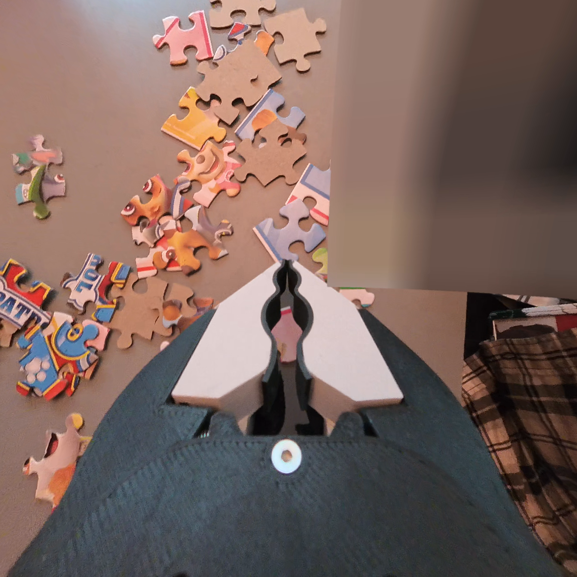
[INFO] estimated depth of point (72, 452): 150mm
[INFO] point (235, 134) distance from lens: 177mm
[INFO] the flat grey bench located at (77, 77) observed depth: 181mm
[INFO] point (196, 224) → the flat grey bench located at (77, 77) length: 148mm
